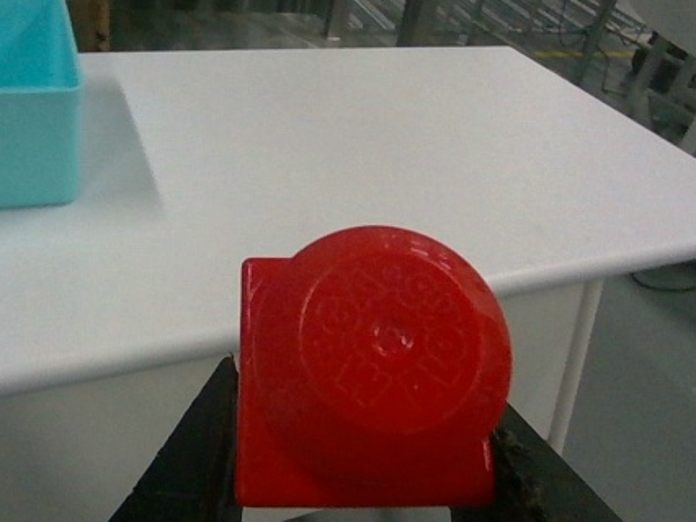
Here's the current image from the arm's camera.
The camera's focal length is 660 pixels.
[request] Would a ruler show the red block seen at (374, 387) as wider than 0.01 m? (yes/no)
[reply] Yes
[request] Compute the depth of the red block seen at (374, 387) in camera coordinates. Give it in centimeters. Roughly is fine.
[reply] 7 cm
